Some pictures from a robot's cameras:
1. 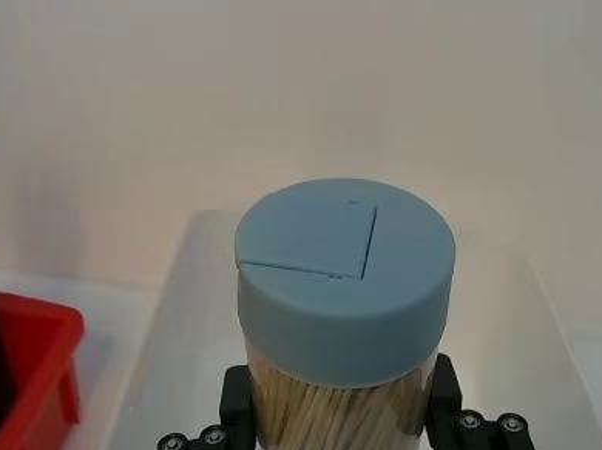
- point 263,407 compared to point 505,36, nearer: point 263,407
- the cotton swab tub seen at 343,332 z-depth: 10.9 centimeters
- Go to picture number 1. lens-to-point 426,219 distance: 12.8 centimeters
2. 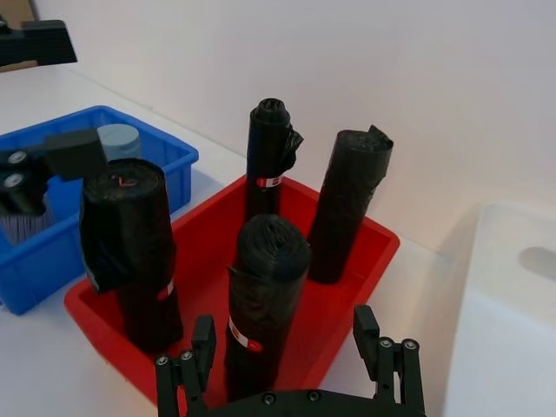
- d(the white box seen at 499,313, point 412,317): 10.0 centimeters
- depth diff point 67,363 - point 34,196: 15.5 centimeters
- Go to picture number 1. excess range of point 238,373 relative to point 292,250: 3.2 centimeters
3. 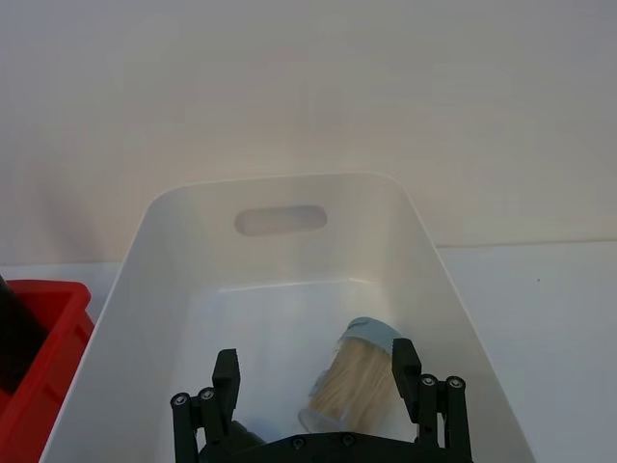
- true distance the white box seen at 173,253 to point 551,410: 31.0 centimeters
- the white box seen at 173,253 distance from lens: 30.6 centimeters
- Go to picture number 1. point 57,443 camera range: 35.2 centimeters
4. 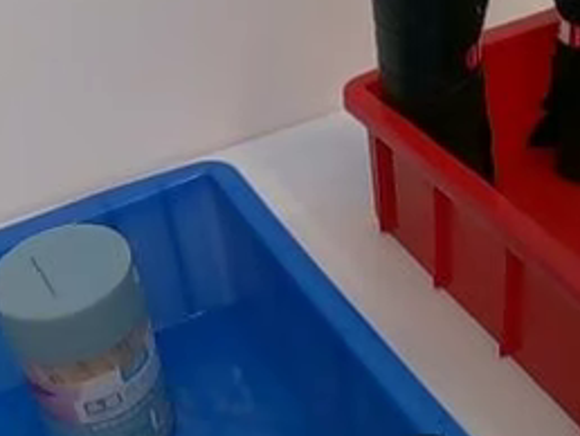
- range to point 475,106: 37.1 centimeters
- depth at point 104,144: 46.4 centimeters
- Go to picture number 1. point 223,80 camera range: 35.6 centimeters
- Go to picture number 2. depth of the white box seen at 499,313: 36.2 centimeters
